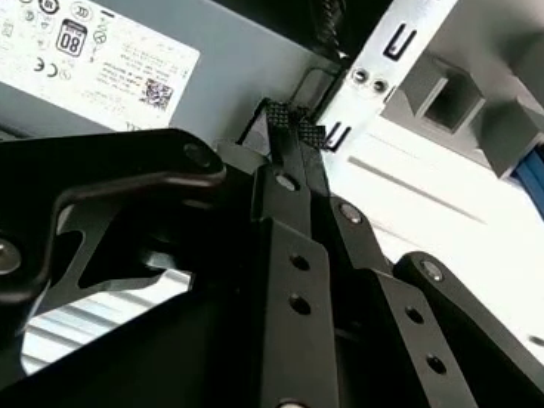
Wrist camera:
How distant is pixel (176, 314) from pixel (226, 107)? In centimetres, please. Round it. 14
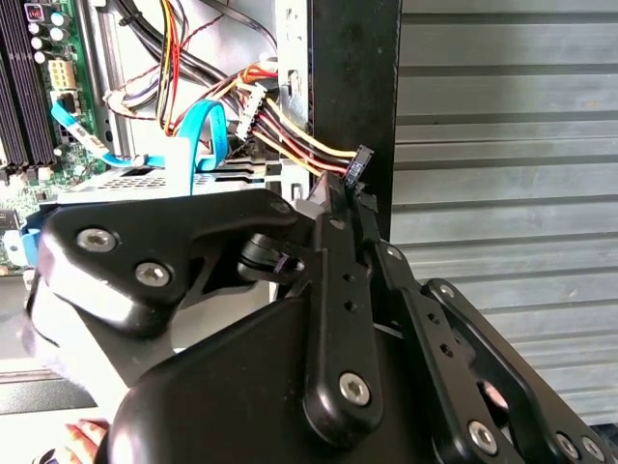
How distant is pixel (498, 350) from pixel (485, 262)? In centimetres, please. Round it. 31
